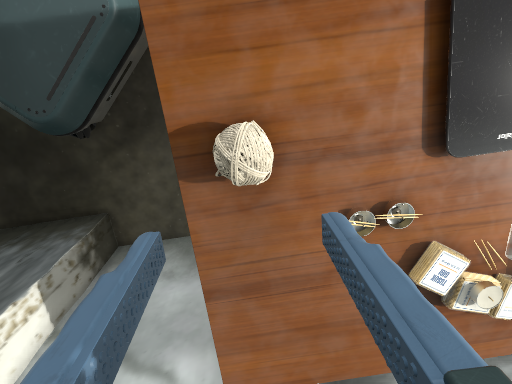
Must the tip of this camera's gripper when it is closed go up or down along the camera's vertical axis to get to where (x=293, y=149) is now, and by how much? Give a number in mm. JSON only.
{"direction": "up", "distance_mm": 78}

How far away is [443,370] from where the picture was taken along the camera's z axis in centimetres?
7.1

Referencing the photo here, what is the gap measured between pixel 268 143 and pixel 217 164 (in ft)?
0.209

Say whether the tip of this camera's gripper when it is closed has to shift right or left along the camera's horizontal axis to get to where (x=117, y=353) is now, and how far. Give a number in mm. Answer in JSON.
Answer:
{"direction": "left", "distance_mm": 37}

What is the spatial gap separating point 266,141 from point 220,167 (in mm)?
61

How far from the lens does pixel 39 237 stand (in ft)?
3.480

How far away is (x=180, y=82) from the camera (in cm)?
38.8

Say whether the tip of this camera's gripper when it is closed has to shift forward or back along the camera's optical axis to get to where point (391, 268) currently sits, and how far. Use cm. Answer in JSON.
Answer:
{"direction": "back", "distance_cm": 5.6}

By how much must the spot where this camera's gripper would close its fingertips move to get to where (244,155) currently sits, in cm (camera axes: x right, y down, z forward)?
(-0.6, -6.3, 18.9)

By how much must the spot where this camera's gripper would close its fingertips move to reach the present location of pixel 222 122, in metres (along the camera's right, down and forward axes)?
(-0.035, -0.110, 0.238)

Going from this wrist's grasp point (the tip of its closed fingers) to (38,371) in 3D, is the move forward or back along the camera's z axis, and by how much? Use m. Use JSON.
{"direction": "back", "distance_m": 0.084}

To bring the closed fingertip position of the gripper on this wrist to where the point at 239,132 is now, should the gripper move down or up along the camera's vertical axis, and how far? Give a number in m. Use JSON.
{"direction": "up", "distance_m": 0.089}

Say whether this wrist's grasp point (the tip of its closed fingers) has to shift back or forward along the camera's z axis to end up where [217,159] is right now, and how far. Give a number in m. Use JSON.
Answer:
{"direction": "forward", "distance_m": 0.206}

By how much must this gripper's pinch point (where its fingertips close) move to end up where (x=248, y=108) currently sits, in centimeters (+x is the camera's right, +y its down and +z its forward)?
(-0.3, -12.6, 23.5)

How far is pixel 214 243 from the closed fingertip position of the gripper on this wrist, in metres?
0.297

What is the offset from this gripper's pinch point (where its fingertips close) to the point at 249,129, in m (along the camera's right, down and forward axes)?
(-0.001, -0.093, 0.197)

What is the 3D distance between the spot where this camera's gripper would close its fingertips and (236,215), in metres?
0.278

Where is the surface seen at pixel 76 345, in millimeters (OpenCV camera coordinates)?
(-49, 42, 90)

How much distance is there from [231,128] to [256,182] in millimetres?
71

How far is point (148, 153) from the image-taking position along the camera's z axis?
1149mm
